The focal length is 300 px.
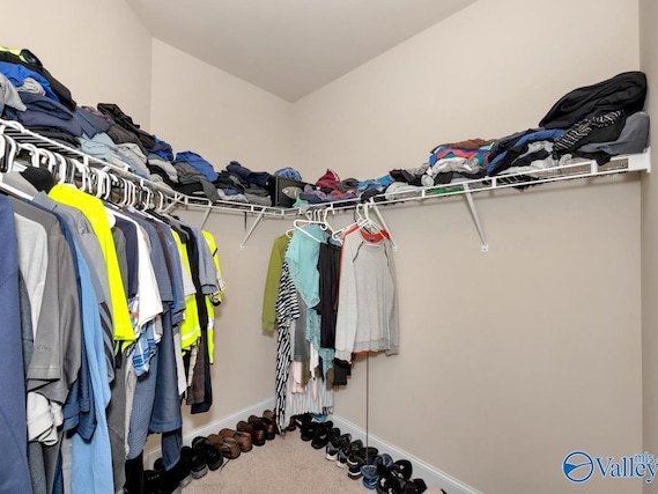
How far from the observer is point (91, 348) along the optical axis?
65 centimetres

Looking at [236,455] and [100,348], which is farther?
[236,455]

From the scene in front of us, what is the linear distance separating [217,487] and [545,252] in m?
2.24

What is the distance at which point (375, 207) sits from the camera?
1.98 metres

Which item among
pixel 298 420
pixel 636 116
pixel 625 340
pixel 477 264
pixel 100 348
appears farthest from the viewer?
pixel 298 420

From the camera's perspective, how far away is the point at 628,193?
51.6 inches

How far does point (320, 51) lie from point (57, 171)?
1.90 meters

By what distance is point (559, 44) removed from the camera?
1.49 meters

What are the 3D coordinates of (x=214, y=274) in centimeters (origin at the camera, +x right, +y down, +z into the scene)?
(-55, 13, 140)

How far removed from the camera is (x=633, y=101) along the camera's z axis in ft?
3.62

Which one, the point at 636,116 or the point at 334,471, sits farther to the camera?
the point at 334,471

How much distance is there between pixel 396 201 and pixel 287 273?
2.69 ft

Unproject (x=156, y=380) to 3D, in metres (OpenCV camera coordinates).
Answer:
(-0.62, 0.48, 1.04)

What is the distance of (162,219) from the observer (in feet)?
4.39

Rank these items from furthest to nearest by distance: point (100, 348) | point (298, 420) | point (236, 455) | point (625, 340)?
point (298, 420), point (236, 455), point (625, 340), point (100, 348)

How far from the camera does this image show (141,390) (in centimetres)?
98

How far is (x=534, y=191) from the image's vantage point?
1.53 m

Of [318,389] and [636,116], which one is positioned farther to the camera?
[318,389]

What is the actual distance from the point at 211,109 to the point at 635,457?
309 centimetres

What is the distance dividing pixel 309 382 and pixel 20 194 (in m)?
1.90

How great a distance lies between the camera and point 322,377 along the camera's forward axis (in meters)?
2.06

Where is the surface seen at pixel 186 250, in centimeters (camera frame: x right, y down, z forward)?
(-65, 2, 132)

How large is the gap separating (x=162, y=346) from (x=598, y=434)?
184cm
